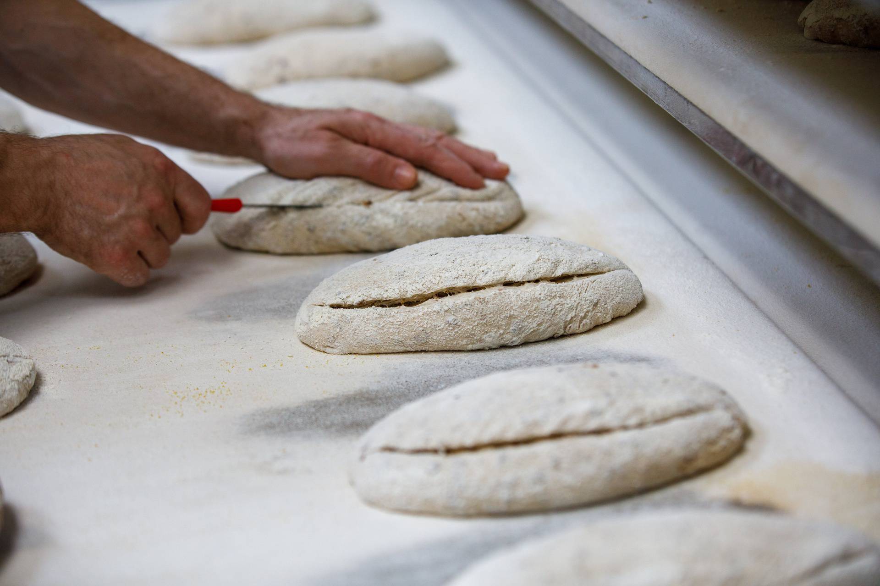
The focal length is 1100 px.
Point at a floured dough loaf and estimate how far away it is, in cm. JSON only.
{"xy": [547, 438], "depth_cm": 66.6}
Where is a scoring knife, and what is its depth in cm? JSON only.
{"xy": [239, 205], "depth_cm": 93.0}
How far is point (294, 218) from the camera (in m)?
0.942
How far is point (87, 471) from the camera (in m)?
0.715
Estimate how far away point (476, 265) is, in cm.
79.3
